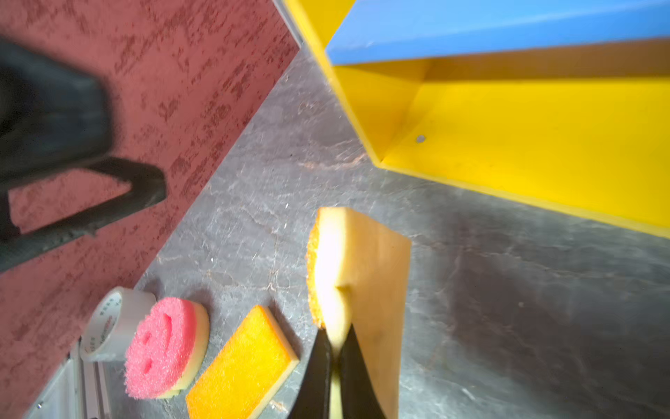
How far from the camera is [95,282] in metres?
0.44

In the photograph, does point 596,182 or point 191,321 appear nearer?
point 596,182

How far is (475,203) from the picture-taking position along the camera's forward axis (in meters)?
0.21

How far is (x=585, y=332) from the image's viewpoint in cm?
14.7

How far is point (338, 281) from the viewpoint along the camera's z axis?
0.08 metres

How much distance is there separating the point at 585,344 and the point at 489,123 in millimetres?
172

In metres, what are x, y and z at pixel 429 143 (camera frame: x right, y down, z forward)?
(0.104, -0.059, 0.247)

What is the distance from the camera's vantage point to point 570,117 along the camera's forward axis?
192 millimetres

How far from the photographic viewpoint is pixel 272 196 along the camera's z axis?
13.98 inches

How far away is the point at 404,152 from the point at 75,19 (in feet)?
1.63

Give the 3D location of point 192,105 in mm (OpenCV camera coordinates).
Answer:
(-278, -185, 472)

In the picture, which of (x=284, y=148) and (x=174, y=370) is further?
(x=284, y=148)

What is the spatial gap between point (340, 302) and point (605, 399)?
0.581 ft

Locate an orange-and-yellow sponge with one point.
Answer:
(362,261)

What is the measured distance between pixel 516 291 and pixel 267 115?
0.46 m

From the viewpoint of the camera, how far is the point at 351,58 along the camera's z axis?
16.1cm

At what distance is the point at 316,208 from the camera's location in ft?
0.99

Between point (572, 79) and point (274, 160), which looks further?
point (274, 160)
